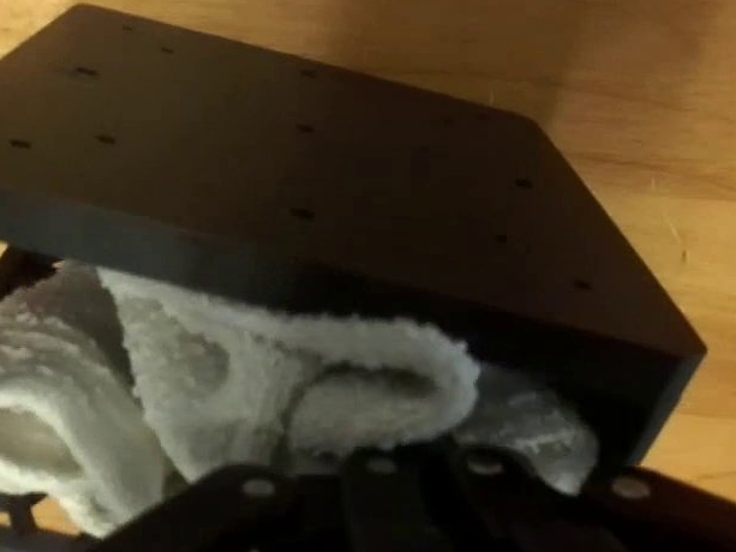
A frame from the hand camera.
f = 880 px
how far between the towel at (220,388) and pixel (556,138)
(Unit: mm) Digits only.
156
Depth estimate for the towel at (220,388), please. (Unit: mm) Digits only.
153
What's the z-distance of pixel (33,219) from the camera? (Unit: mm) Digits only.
133
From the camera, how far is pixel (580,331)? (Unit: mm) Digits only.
145
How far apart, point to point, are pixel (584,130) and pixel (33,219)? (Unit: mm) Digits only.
182
